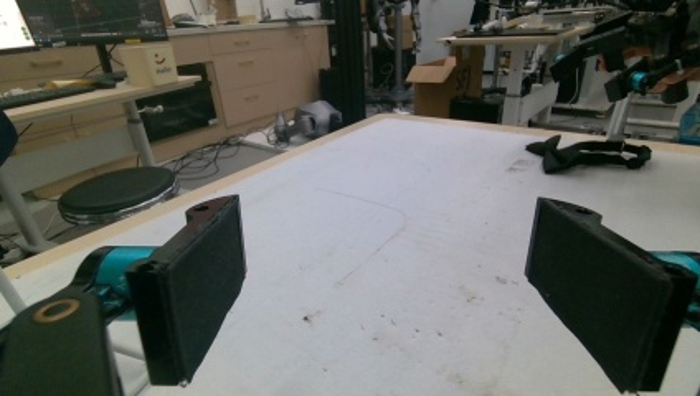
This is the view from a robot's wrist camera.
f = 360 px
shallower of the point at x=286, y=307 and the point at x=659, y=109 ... the point at x=286, y=307
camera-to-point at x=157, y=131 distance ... 255 cm
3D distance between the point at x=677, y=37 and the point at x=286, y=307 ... 45 cm
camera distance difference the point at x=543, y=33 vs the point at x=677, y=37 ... 145 cm
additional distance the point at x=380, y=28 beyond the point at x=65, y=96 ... 227 cm
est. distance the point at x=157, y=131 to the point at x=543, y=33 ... 250 cm
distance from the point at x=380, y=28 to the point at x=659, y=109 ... 251 cm
